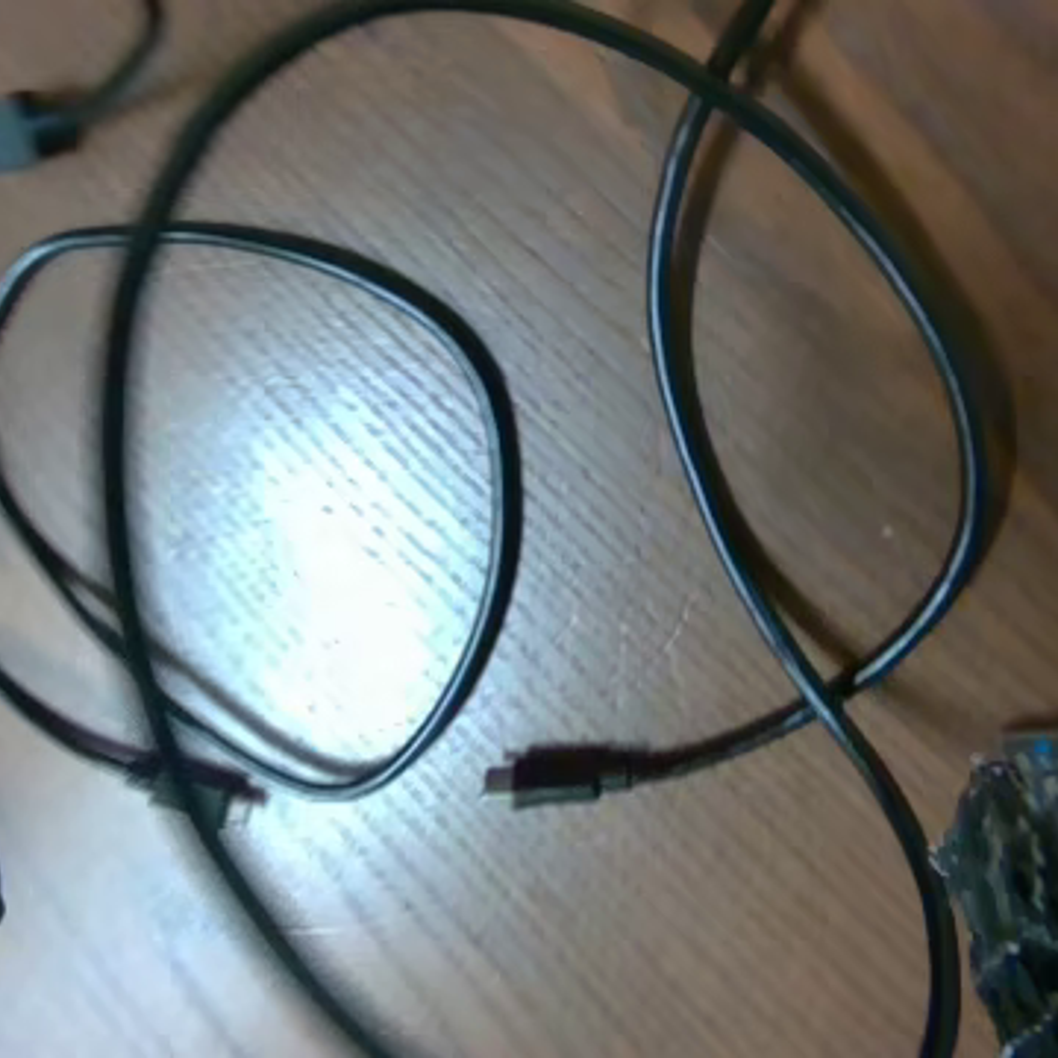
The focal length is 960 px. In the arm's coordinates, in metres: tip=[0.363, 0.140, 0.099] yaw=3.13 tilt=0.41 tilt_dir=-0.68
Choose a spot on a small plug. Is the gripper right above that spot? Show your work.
Small plug: at (553, 774)
Going straight down, the gripper lands at: (617, 608)
Gap right in the image ≈ -0.013 m
Gap up in the image ≈ -0.039 m
Image right, in the arm's axes = (cos(yaw), sin(yaw)) = (cos(3.13), sin(3.13)) = (-1.000, 0.012)
Image up, in the arm's axes = (-sin(yaw), cos(yaw)) = (-0.012, -1.000)
Move = gap right · image right + gap up · image up = -0.013 · (-1.000, 0.012) + (-0.039) · (-0.012, -1.000) = (0.013, 0.039) m
Target = tip + move = (0.363, 0.140) + (0.013, 0.039) = (0.376, 0.179) m
Length of the move = √(0.013² + 0.039²) = 0.041 m
Lined up (within 0.02 m)? 0.041 ≥ 0.02, so no
